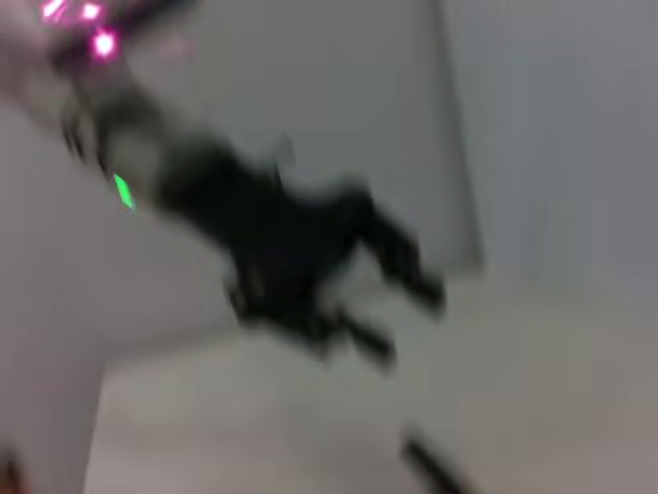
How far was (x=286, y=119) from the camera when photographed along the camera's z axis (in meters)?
0.808

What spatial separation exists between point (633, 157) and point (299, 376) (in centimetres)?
41.3

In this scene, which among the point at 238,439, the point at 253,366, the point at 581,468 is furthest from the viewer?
the point at 253,366

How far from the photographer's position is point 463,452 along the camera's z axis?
51.7cm

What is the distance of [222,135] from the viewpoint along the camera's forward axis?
0.785 m

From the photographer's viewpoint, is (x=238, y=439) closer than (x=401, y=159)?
Yes

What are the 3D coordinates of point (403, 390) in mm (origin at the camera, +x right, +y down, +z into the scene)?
(68, 144, 634)

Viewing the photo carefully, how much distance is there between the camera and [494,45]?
0.739 m

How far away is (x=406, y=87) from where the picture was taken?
33.52 inches

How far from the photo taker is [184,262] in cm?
81.0

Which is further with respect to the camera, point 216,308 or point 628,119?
point 216,308

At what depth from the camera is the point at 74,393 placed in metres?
0.799

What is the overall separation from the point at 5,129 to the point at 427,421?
1.851ft

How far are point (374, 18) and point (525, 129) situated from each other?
0.254 m

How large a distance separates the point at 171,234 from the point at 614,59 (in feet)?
1.765

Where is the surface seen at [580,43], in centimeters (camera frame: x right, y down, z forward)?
(23.7, -19.9, 61.1)

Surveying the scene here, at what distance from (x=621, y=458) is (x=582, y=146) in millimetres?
319

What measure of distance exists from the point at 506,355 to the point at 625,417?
158 mm

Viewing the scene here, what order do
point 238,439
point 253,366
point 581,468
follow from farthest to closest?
1. point 253,366
2. point 238,439
3. point 581,468

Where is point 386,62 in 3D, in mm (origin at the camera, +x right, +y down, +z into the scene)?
(67, -250, 836)

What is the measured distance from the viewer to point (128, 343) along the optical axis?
80.7cm

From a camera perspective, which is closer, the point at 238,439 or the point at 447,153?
the point at 238,439

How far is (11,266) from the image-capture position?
744 mm
